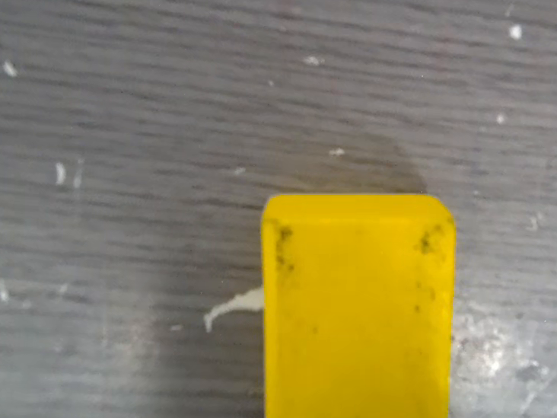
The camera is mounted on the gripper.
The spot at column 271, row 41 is 0 mm above the table.
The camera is 85 mm above the table.
